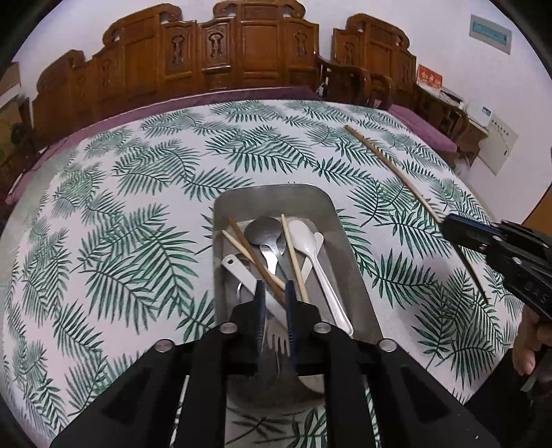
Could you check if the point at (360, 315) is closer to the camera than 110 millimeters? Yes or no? No.
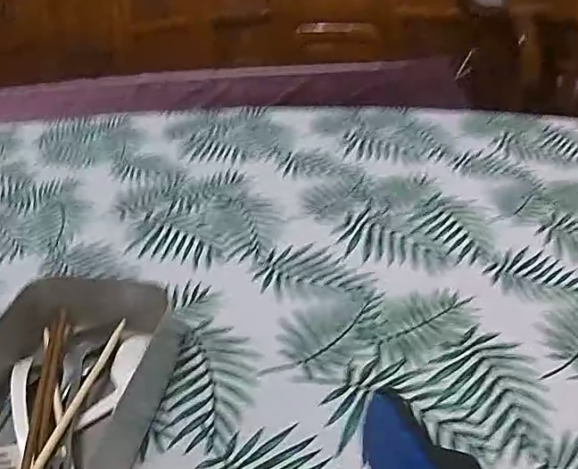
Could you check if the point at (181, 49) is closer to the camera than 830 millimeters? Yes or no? No.
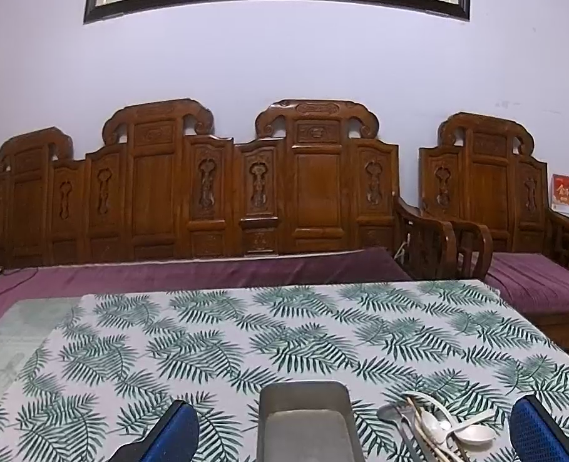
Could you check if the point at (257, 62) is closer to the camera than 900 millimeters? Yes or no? No.
